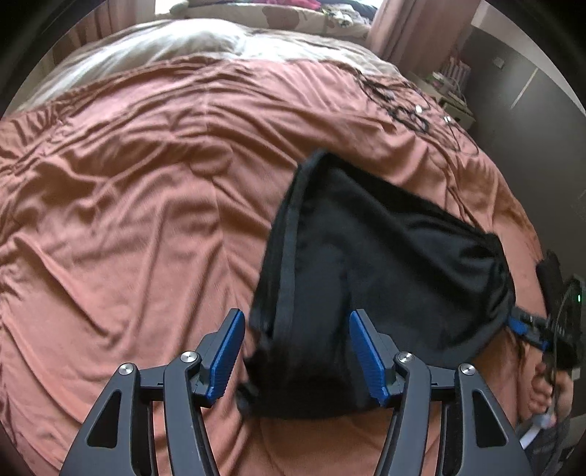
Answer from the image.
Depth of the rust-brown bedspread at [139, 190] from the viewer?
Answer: 20.8 centimetres
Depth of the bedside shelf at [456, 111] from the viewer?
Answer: 89.4 centimetres
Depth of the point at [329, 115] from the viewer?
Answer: 27.9 centimetres
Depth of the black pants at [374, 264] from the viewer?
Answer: 20.5 centimetres
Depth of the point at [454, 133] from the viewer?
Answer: 43.1 centimetres
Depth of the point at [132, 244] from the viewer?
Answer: 18.7 centimetres
